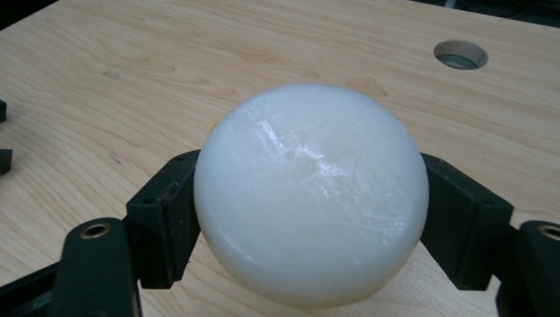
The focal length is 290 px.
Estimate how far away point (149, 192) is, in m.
0.07
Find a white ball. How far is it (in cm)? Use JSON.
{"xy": [312, 178], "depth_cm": 7.4}
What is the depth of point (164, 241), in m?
0.07
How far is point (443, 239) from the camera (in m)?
0.08
